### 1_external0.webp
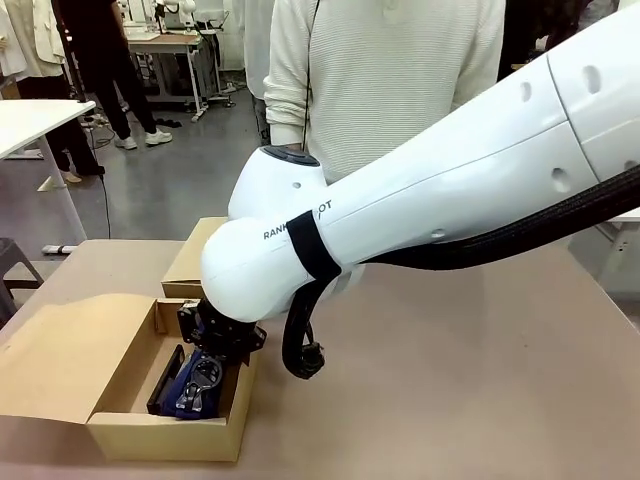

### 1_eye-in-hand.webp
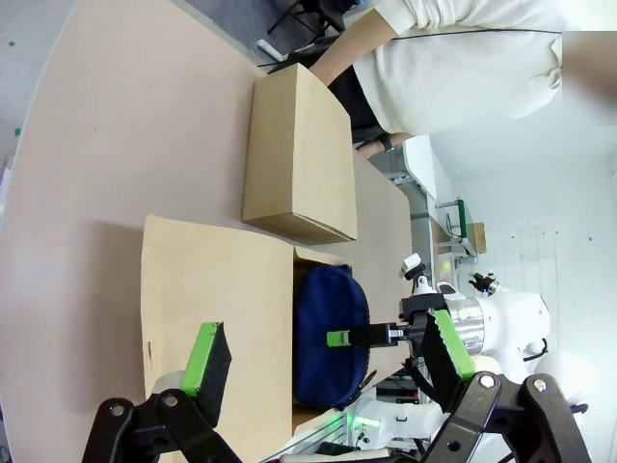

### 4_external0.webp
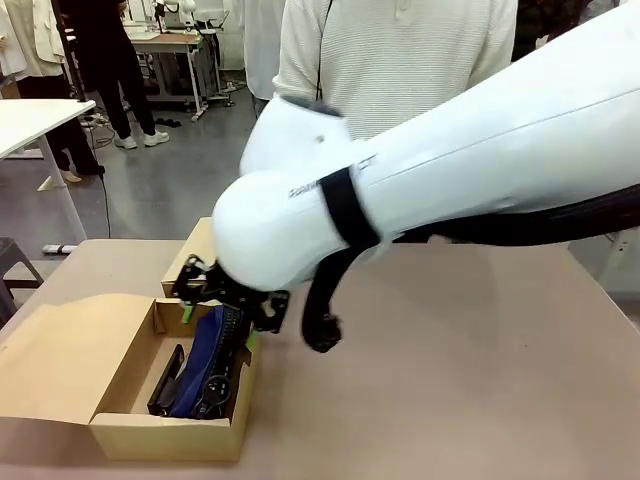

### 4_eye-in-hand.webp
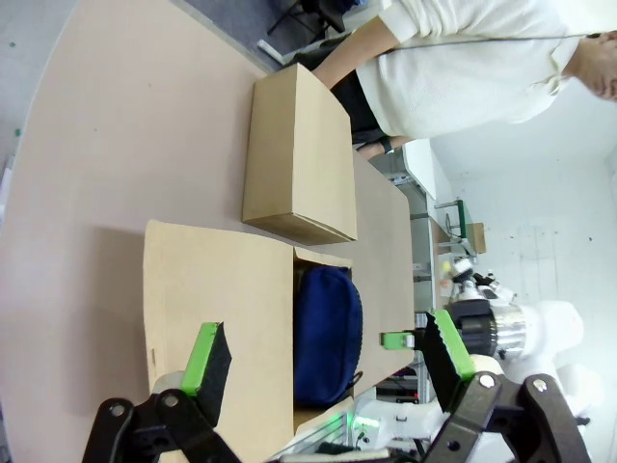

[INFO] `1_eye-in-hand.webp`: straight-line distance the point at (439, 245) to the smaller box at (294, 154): 1872 mm
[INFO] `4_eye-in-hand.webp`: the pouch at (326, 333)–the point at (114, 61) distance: 459 mm
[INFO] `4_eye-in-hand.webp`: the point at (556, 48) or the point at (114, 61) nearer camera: the point at (114, 61)
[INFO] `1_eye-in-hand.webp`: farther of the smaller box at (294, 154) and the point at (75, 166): the smaller box at (294, 154)
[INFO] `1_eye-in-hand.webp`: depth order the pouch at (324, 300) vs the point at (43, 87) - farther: the pouch at (324, 300)
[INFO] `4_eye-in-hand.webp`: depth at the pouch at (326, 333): 503 mm
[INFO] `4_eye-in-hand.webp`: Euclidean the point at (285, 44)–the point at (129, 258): 2154 mm
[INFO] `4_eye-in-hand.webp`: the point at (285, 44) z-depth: 2060 mm
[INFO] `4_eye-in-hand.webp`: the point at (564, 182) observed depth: 2810 mm
